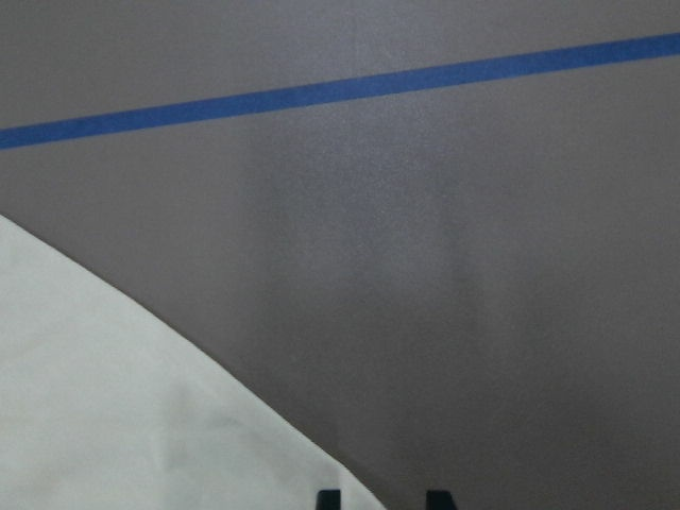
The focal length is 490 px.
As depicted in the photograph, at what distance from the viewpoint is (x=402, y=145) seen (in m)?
0.196

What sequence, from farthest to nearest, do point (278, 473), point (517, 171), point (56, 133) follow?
point (56, 133) > point (517, 171) > point (278, 473)

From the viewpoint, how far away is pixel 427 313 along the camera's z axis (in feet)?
0.580

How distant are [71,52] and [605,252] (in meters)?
0.242

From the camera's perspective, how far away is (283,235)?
0.625 feet

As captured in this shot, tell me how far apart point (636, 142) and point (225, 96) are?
16.6cm

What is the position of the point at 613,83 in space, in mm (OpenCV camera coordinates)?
(108, -68, 195)

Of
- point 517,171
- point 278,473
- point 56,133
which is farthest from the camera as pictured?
point 56,133

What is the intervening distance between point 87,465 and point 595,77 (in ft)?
0.790

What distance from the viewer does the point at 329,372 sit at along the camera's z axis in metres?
0.174

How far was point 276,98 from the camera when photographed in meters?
0.208

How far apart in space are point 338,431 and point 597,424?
0.282 ft

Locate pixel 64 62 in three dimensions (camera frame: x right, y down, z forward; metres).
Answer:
(-0.127, -0.087, 0.224)

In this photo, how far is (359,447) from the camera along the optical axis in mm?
166

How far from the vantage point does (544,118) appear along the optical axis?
0.194m

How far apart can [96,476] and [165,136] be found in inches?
5.23

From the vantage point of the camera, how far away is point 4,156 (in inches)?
8.37

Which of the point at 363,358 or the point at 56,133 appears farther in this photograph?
the point at 56,133

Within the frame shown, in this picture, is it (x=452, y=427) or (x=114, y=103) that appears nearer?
(x=452, y=427)

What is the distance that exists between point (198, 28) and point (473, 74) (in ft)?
0.406

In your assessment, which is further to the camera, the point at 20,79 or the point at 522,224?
the point at 20,79

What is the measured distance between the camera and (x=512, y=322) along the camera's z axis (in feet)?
0.568

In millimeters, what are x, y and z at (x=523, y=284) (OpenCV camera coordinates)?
(65, 11, 177)
